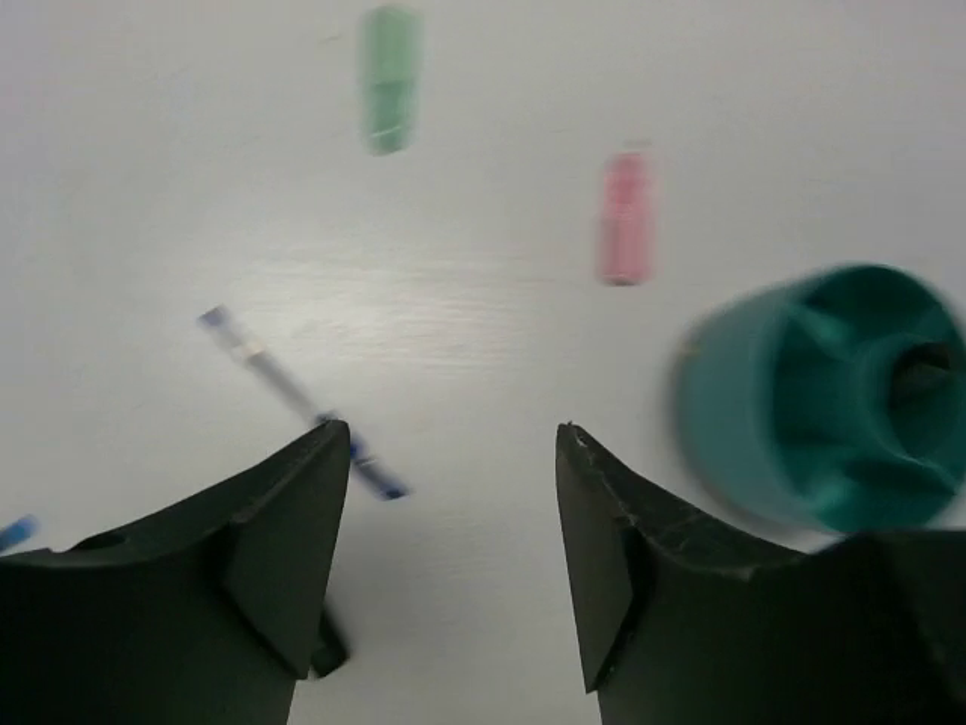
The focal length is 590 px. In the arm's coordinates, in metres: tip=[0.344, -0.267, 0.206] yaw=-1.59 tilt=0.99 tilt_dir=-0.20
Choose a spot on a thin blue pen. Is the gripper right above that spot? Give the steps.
Thin blue pen: pixel (233, 339)
Going straight down, the gripper lands at: (376, 424)
Error right in the picture ~ -0.079 m
Error up in the picture ~ 0.047 m
Picture right, in the arm's axes = (cos(yaw), sin(yaw)) = (cos(-1.59), sin(-1.59)) = (-0.019, -1.000)
Picture up, in the arm's axes = (-sin(yaw), cos(yaw)) = (1.000, -0.019)
Move = error right * picture right + error up * picture up = -0.079 * (-0.019, -1.000) + 0.047 * (1.000, -0.019) = (0.049, 0.078) m
New position = tip + move = (0.344, -0.267) + (0.049, 0.078) = (0.393, -0.189) m
Length of the move = sqrt(0.049**2 + 0.078**2) = 0.092 m
Lined up (within 0.02 m)? 0.092 >= 0.02, so no
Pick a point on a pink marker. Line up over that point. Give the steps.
Pink marker: pixel (625, 237)
Going straight down, the gripper lands at: (376, 424)
Error right in the picture ~ 0.158 m
Error up in the picture ~ 0.119 m
Picture right, in the arm's axes = (cos(yaw), sin(yaw)) = (cos(-1.59), sin(-1.59)) = (-0.019, -1.000)
Picture up, in the arm's axes = (-sin(yaw), cos(yaw)) = (1.000, -0.019)
Move = error right * picture right + error up * picture up = 0.158 * (-0.019, -1.000) + 0.119 * (1.000, -0.019) = (0.116, -0.160) m
New position = tip + move = (0.344, -0.267) + (0.116, -0.160) = (0.460, -0.427) m
Length of the move = sqrt(0.116**2 + (-0.160)**2) = 0.198 m
Lined up before moving (within 0.02 m)? 0.198 >= 0.02, so no
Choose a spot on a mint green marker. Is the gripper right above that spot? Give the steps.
Mint green marker: pixel (390, 26)
Going straight down, the gripper lands at: (376, 424)
Error right in the picture ~ 0.005 m
Error up in the picture ~ 0.241 m
Picture right, in the arm's axes = (cos(yaw), sin(yaw)) = (cos(-1.59), sin(-1.59)) = (-0.019, -1.000)
Picture up, in the arm's axes = (-sin(yaw), cos(yaw)) = (1.000, -0.019)
Move = error right * picture right + error up * picture up = 0.005 * (-0.019, -1.000) + 0.241 * (1.000, -0.019) = (0.241, -0.010) m
New position = tip + move = (0.344, -0.267) + (0.241, -0.010) = (0.585, -0.277) m
Length of the move = sqrt(0.241**2 + (-0.010)**2) = 0.241 m
Lined up (within 0.02 m)? 0.241 >= 0.02, so no
